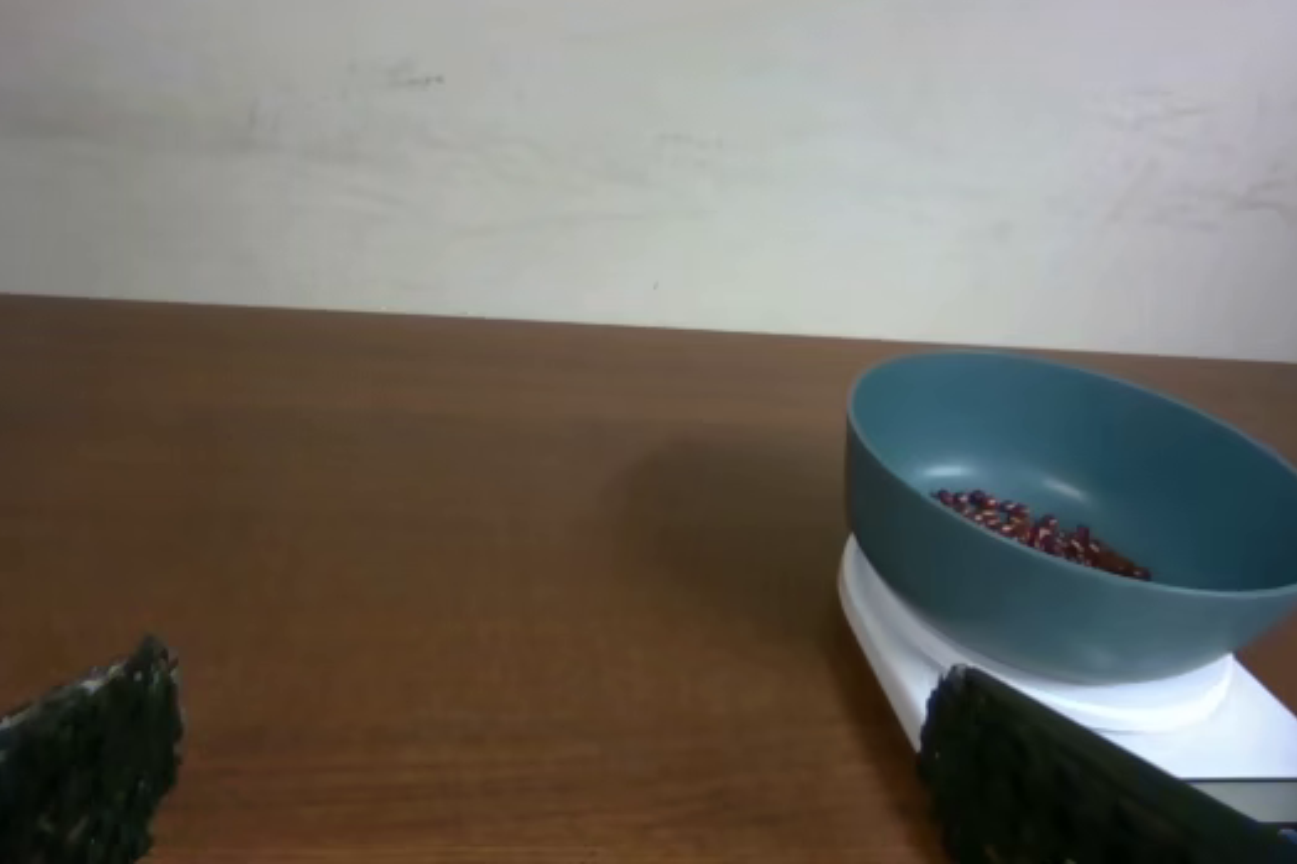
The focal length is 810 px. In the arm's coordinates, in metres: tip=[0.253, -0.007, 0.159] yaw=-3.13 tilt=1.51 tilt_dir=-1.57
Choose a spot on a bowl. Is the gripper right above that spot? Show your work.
Bowl: at (1082, 508)
Spot straight below the gripper: below the image
Offset right in the image: about 0.251 m
Offset up in the image: about 0.237 m
Image right, in the arm's axes = (cos(yaw), sin(yaw)) = (cos(-3.13), sin(-3.13)) = (-1.000, -0.012)
Image up, in the arm's axes = (-sin(yaw), cos(yaw)) = (0.012, -1.000)
Move = offset right * image right + offset up * image up = 0.251 * (-1.000, -0.012) + 0.237 * (0.012, -1.000) = (-0.248, -0.240) m
Goal = tip + move = (0.253, -0.007) + (-0.248, -0.240) = (0.005, -0.247) m
Length of the move = sqrt((-0.248)^2 + (-0.240)^2) = 0.345 m
Lined up (within 0.02 m)? 0.345 >= 0.02, so no
